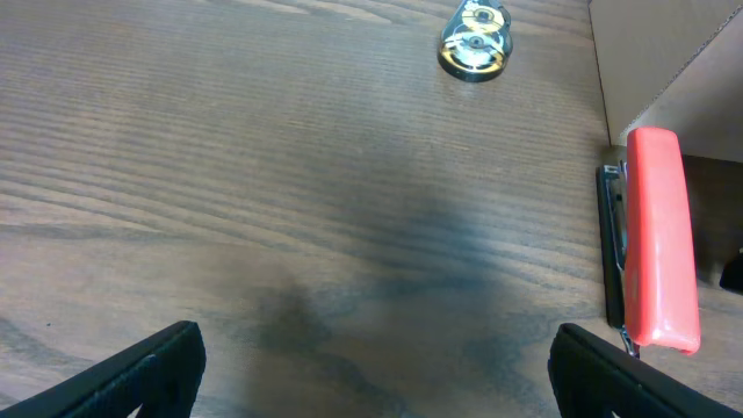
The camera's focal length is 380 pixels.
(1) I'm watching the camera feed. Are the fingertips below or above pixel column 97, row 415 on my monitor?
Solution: above
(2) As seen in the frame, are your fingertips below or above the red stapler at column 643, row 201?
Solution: below
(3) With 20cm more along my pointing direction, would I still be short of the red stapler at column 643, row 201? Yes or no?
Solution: no
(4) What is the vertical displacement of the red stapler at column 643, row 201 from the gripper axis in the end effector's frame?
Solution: up 0.3cm
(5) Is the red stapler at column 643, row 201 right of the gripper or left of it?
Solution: right
